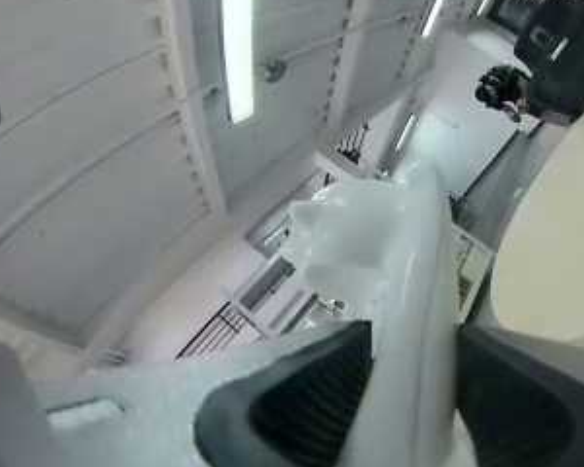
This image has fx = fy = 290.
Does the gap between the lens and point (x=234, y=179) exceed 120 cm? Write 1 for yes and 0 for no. 1
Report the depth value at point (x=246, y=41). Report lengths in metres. 1.411 m.
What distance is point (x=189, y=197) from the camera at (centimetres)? 257.0 cm.
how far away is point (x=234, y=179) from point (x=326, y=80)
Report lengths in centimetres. 132.0 cm.
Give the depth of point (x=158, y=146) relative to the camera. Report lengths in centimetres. 196.7 cm.
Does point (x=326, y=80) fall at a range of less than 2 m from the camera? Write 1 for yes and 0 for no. 0
